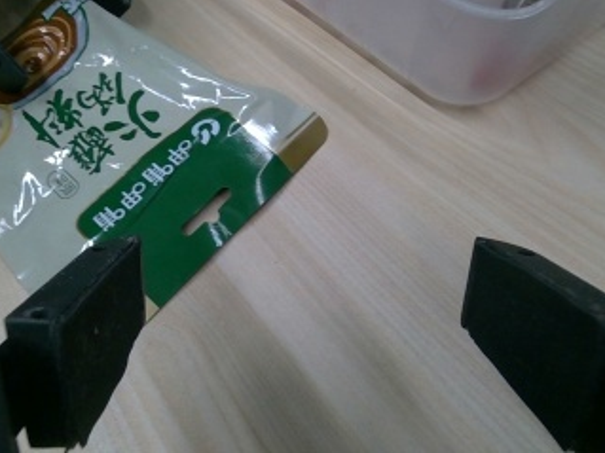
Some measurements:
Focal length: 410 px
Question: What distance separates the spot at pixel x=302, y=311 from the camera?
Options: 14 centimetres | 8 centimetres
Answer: 14 centimetres

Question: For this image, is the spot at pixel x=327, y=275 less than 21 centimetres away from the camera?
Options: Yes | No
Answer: Yes

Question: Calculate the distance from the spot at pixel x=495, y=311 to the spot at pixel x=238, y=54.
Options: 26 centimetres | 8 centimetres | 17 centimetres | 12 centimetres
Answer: 17 centimetres

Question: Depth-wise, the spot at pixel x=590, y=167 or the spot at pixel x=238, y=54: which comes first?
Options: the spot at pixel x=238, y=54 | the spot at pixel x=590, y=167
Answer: the spot at pixel x=590, y=167

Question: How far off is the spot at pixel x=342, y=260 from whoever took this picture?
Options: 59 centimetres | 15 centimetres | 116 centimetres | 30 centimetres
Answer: 15 centimetres

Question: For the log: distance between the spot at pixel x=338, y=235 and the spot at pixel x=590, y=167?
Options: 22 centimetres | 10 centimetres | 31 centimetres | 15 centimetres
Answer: 10 centimetres

